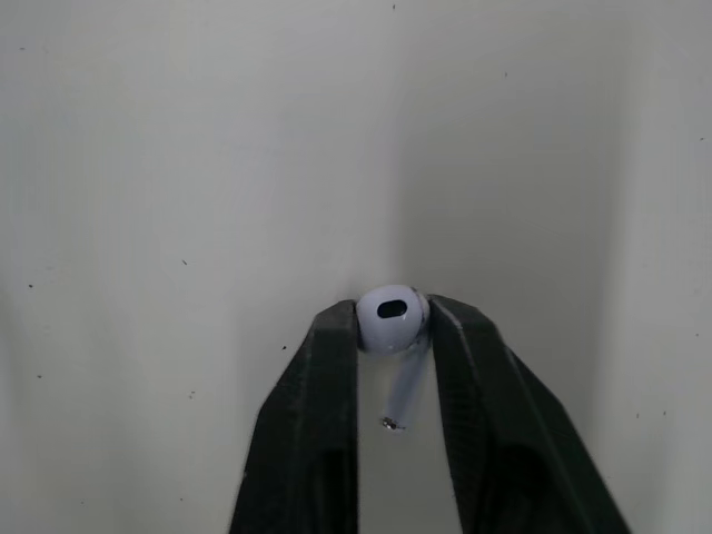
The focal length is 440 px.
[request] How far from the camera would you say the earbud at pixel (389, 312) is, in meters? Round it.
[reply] about 0.09 meters
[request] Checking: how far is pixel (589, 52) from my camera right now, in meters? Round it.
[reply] about 0.09 meters
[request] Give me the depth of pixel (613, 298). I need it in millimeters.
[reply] about 106 millimeters
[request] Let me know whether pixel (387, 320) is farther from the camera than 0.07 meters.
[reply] yes
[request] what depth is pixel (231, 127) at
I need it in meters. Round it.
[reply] about 0.09 meters
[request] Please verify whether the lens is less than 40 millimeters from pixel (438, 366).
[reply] no
